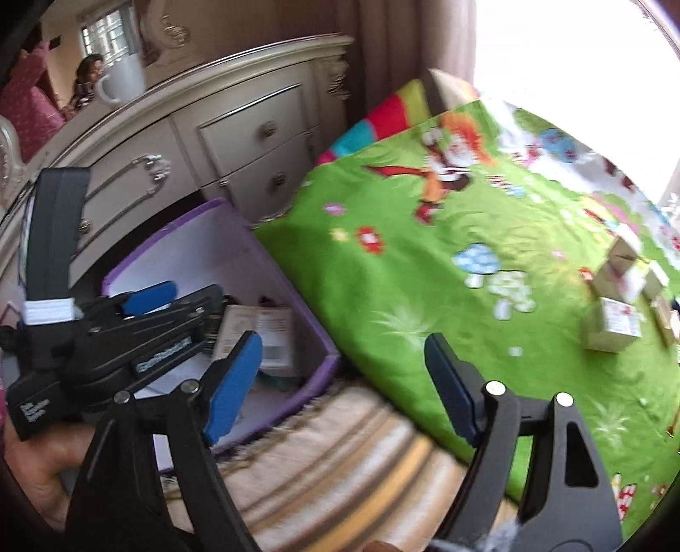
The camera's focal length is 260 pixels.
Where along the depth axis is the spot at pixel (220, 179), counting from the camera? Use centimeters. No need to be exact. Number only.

41

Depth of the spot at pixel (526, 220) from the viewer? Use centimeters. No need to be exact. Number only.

28

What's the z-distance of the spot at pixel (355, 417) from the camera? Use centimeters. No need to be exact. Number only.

16

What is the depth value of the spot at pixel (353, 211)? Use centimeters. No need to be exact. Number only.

27

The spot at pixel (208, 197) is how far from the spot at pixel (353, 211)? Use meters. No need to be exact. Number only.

0.30

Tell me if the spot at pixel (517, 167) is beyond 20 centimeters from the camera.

yes

